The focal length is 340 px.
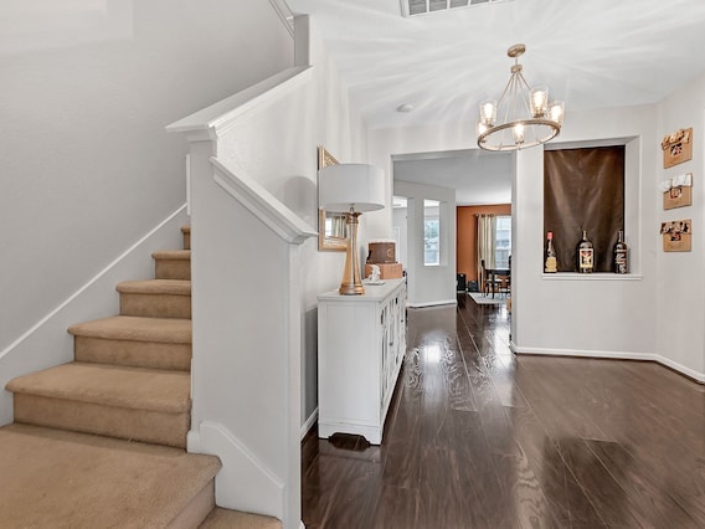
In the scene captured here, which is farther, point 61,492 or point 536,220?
point 536,220

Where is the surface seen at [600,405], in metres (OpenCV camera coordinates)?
(1.83, 1.04, 2.50)

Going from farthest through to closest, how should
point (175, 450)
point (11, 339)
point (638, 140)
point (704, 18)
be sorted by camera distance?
point (638, 140) > point (704, 18) > point (11, 339) > point (175, 450)

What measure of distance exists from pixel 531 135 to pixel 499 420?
10.6ft

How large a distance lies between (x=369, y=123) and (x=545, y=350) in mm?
3331

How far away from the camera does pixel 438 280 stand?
7903 millimetres

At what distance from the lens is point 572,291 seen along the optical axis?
12.5 ft

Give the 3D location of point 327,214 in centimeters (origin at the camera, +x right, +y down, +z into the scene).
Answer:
(-19, -38, 258)

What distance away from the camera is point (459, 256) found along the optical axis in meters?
10.8

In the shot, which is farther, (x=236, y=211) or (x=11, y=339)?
(x=11, y=339)

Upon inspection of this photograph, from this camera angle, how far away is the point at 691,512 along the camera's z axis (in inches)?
56.6

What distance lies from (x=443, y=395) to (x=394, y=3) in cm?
279

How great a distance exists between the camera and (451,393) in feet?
8.97

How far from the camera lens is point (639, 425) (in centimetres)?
219

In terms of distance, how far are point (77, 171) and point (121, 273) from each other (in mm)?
616

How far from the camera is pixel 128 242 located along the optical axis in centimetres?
224

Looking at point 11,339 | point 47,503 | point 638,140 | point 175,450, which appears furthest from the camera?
point 638,140

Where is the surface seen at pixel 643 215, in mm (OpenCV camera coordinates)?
(3146, -530, 3653)

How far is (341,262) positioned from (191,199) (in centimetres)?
181

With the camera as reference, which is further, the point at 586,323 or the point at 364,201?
the point at 586,323

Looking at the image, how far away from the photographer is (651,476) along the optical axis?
66.0 inches

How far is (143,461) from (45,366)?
87 cm

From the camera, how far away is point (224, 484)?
4.16 ft
